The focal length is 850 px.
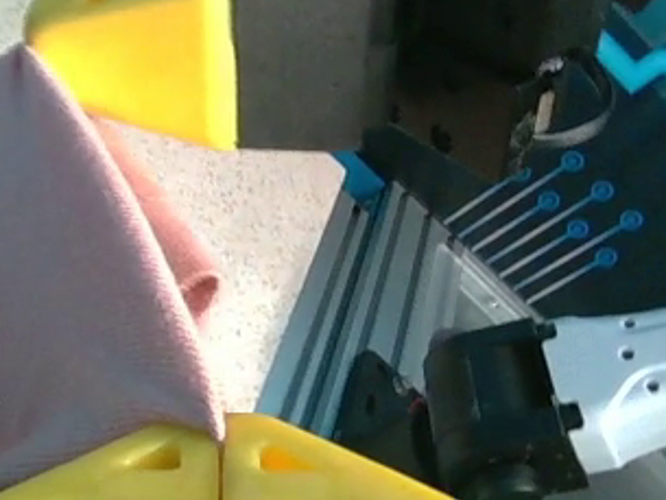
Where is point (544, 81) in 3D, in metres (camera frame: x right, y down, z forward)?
(0.041, -0.033, 0.172)

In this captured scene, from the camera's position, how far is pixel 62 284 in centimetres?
10.6

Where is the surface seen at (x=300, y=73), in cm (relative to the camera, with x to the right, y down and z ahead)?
(-0.6, -3.3, 15.9)

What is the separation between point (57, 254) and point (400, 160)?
0.664m

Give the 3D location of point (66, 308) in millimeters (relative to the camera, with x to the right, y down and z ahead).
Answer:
(-34, 8, 105)

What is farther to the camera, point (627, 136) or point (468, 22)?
point (627, 136)

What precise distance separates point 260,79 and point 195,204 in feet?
1.364

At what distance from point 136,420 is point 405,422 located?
424mm

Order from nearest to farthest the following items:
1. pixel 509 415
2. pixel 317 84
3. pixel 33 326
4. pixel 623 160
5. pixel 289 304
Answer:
pixel 33 326, pixel 317 84, pixel 509 415, pixel 289 304, pixel 623 160

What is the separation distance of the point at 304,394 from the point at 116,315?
45.4 cm

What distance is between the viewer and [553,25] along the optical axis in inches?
6.28

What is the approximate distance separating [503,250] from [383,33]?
63.2cm

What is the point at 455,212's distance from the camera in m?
0.777

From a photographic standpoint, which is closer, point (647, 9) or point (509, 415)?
point (509, 415)

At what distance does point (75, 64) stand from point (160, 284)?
6.6 cm

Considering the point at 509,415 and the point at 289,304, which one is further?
the point at 289,304

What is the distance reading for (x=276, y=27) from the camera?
0.149 m

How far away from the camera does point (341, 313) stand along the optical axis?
621 millimetres

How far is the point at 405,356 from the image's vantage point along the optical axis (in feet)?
2.108

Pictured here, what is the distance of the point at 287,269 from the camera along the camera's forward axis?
59.6cm

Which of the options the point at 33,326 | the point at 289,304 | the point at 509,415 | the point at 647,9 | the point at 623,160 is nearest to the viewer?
the point at 33,326

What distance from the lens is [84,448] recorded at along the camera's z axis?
3.56 inches

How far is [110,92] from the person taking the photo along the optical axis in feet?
0.487
